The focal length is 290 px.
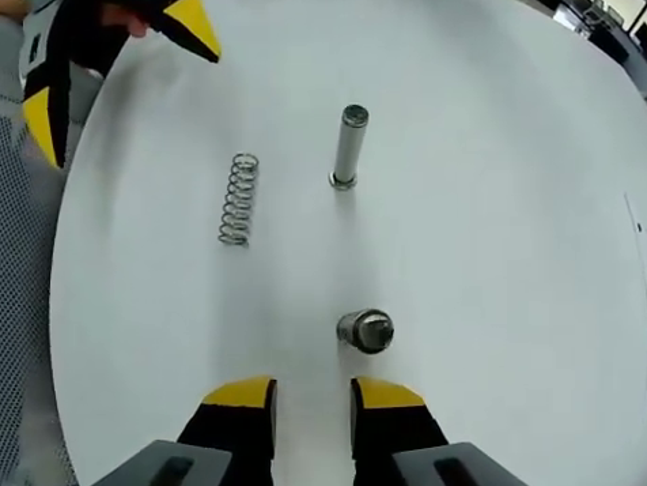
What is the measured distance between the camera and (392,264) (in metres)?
0.155

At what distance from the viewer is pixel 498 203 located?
0.171 meters

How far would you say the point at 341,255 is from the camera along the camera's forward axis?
15.5cm

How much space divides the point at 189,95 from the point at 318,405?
230 mm

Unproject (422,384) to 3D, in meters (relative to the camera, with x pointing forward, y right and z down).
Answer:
(0.136, 0.054, 0.075)

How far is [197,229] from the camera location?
156 millimetres

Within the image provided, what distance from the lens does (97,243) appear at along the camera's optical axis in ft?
0.492

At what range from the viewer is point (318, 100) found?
0.615 ft

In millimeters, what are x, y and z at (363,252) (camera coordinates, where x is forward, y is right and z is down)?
(156, 22, 5)

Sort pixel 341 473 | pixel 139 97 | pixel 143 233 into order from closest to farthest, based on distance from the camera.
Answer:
1. pixel 341 473
2. pixel 143 233
3. pixel 139 97

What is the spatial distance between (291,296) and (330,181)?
0.069 m

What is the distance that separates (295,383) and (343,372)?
2.5 centimetres

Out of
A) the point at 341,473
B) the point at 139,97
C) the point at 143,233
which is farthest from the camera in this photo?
the point at 139,97

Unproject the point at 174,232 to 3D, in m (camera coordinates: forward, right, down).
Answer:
(0.155, -0.087, -0.007)

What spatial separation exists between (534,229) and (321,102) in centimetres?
17.7

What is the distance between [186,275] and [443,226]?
152 millimetres

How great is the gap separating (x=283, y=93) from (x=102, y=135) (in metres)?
0.155

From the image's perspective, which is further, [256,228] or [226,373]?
[256,228]

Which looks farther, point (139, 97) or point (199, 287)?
point (139, 97)

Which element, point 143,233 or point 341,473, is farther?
point 143,233

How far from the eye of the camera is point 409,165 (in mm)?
174

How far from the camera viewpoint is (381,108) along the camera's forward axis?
0.617ft

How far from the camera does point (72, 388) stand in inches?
4.69
